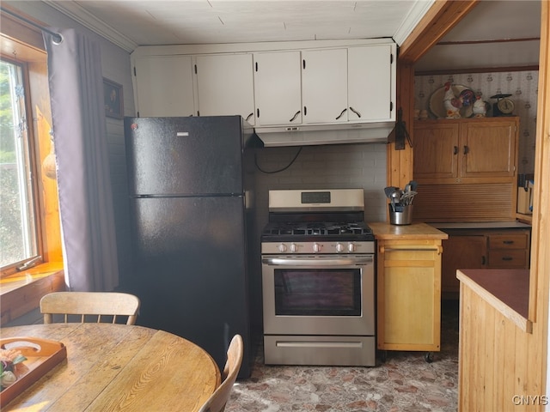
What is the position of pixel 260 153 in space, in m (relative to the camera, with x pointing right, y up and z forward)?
(-0.12, 0.45, 3.22)

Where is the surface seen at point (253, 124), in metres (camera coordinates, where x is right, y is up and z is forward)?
(-0.16, 0.62, 2.84)

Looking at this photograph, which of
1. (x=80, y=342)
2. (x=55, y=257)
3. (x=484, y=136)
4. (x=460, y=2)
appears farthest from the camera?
(x=484, y=136)

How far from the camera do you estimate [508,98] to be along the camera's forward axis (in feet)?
11.7

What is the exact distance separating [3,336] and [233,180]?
4.42 ft

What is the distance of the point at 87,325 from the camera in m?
1.50

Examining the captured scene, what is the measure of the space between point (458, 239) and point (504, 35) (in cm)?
171

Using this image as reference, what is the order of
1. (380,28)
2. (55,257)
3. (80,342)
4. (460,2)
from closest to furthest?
(80,342) < (460,2) < (55,257) < (380,28)

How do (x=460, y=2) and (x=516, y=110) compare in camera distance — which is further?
(x=516, y=110)

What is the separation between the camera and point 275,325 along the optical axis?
2.58 meters

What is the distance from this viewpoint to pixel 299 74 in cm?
279

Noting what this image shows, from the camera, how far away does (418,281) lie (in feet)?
8.42

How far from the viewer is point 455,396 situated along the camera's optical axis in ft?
7.24

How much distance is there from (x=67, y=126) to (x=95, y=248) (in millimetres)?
653

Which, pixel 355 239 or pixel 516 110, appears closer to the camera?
pixel 355 239

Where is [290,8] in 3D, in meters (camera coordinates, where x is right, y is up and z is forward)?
(0.09, 1.16, 2.22)

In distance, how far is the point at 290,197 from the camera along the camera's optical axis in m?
3.01

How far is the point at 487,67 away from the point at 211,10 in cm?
276

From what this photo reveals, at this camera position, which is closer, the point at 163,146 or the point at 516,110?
the point at 163,146

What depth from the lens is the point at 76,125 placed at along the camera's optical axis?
1.91 metres

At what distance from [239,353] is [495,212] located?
129 inches

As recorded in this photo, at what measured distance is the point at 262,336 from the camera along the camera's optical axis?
3045mm

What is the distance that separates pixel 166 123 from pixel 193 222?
0.63m
